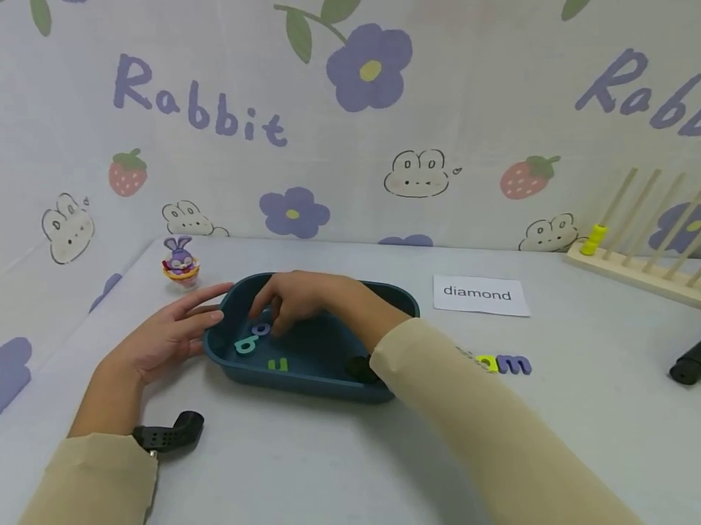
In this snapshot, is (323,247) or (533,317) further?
(323,247)

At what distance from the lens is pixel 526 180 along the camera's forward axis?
572 mm

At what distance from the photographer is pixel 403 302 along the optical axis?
46.6 centimetres

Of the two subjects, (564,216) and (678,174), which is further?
(564,216)

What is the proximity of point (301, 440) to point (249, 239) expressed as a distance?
0.42 m

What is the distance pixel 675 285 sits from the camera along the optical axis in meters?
0.57

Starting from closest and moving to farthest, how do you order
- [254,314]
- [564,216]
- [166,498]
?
[166,498], [254,314], [564,216]

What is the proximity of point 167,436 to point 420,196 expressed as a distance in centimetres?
48.1

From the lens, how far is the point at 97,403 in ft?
1.18

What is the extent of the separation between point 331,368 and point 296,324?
8.9 cm

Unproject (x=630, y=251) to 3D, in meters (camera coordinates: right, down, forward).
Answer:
(0.450, -0.019, 0.631)

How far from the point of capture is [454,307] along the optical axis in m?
0.56

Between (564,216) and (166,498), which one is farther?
(564,216)

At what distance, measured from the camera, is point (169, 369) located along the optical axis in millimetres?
446

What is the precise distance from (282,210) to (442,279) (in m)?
0.29

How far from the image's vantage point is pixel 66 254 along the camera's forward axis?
48.0 centimetres

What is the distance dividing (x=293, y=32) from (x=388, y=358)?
0.43 metres

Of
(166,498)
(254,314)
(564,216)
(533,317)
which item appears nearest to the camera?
(166,498)

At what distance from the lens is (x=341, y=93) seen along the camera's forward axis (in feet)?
1.62

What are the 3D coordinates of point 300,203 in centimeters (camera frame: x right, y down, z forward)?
(-8.3, -11.0, 63.3)

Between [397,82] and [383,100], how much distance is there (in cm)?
2.9

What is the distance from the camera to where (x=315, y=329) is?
1.572 ft

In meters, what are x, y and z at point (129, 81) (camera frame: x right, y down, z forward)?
(-0.309, -0.282, 0.519)
